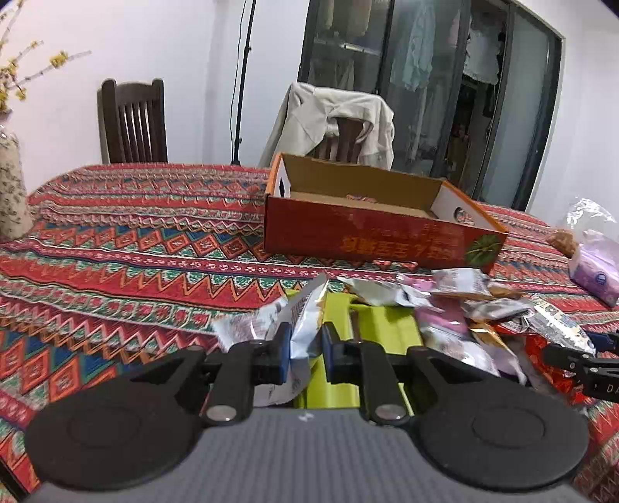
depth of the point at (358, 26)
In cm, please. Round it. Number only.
165
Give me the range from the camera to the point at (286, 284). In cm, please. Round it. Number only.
29
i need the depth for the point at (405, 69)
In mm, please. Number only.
2035
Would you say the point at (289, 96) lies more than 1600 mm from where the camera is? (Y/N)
N
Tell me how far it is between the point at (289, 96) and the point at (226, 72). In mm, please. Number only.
764
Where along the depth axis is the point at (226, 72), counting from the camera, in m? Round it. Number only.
1.53
